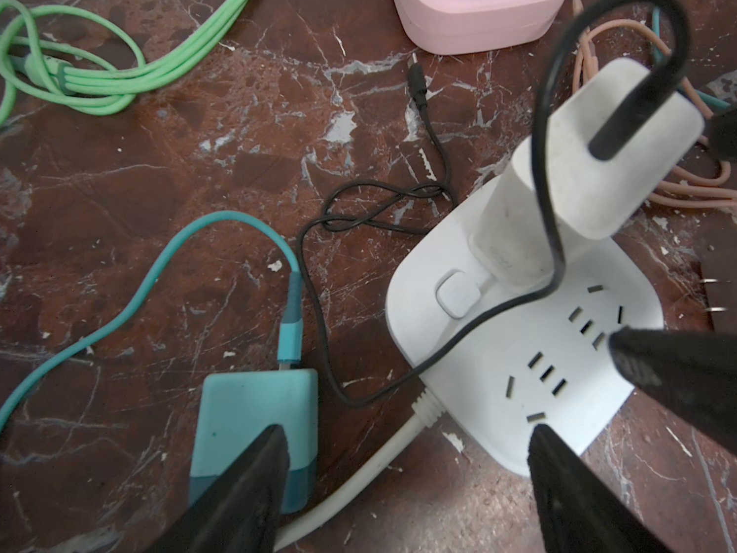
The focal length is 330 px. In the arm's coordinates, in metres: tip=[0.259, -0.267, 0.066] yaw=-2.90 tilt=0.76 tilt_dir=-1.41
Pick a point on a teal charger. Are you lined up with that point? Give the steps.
Teal charger: pixel (248, 401)
Spot straight below the gripper: (396, 416)
Error right in the image ≈ -0.057 m
Error up in the image ≈ 0.009 m
Image right, in the arm's axes = (cos(yaw), sin(yaw)) = (cos(-2.90), sin(-2.90)) = (-0.971, -0.239)
Image up, in the arm's axes = (-sin(yaw), cos(yaw)) = (0.239, -0.971)
Move = error right × image right + error up × image up = -0.057 × (-0.971, -0.239) + 0.009 × (0.239, -0.971) = (0.057, 0.005) m
New position = tip + move = (0.259, -0.267) + (0.057, 0.005) = (0.316, -0.262) m
Distance to move = √(0.057² + 0.005²) = 0.057 m
Lined up (within 0.02 m)? 0.057 ≥ 0.02, so no
